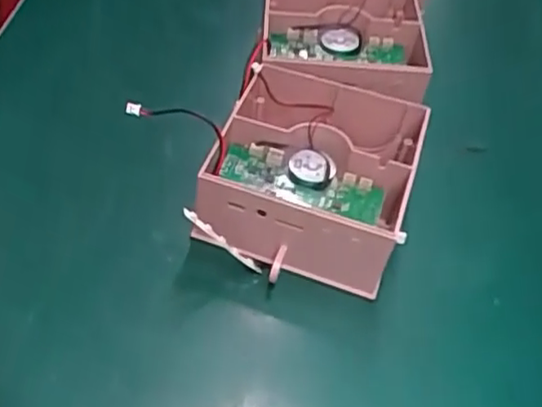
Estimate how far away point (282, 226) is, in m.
0.33
